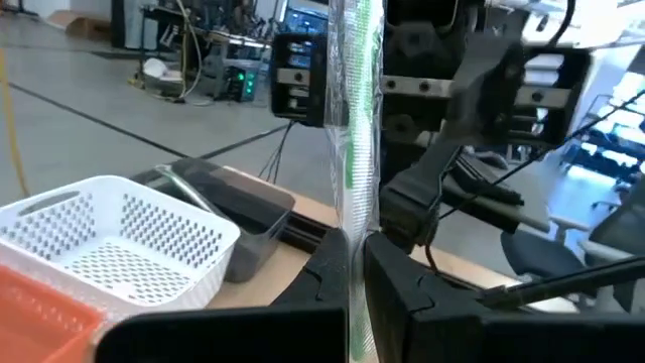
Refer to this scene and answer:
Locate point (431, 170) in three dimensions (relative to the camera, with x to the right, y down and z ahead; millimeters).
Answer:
(154, -20, 472)

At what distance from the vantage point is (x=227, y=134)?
3.475 metres

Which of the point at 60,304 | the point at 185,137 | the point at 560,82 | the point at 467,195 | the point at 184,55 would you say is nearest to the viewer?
the point at 560,82

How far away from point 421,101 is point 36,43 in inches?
238.62

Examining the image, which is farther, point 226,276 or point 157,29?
point 157,29

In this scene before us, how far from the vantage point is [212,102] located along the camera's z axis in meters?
4.458

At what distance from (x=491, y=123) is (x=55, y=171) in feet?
8.390

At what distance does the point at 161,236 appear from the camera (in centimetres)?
40.7

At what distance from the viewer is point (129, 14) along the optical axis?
15.777 feet

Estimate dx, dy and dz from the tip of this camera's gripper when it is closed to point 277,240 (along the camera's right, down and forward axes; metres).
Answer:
(-0.082, 0.065, 0.383)

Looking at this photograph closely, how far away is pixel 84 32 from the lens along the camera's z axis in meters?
5.369

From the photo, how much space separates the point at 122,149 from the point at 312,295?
2957 millimetres

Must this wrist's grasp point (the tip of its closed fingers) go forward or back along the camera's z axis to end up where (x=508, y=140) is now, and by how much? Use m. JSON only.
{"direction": "forward", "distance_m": 0.069}

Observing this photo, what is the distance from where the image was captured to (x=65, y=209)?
1.166 feet

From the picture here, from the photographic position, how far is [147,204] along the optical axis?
39.9cm

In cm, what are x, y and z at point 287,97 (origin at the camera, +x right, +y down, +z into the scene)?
(-2.6, -6.1, 22.6)

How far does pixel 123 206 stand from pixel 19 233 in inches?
4.10

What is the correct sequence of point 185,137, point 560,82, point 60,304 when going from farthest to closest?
point 185,137 > point 60,304 > point 560,82

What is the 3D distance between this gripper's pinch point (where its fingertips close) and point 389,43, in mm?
141

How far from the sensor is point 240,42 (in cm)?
467.6

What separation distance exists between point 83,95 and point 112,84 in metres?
0.654

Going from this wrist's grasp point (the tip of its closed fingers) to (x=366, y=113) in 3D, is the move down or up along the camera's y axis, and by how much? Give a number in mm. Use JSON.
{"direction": "up", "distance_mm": 41}

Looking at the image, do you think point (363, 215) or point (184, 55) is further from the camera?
point (184, 55)

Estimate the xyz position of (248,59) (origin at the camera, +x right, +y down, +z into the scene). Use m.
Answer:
(-1.131, -1.837, 4.791)

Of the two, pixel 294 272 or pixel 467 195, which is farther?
pixel 467 195

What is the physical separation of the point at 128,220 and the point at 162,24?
206.34 inches

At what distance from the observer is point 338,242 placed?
0.305ft
